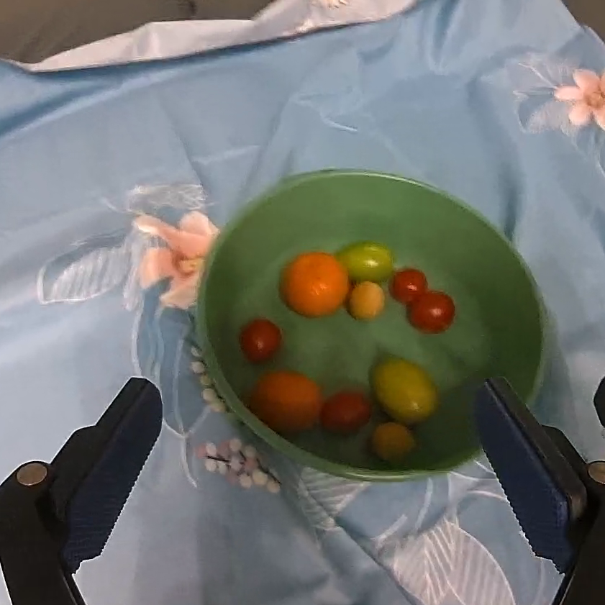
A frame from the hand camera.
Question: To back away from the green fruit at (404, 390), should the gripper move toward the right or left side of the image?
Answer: Left

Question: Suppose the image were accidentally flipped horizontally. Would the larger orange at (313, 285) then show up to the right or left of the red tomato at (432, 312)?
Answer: Right

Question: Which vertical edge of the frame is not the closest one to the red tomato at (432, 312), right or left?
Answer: Left

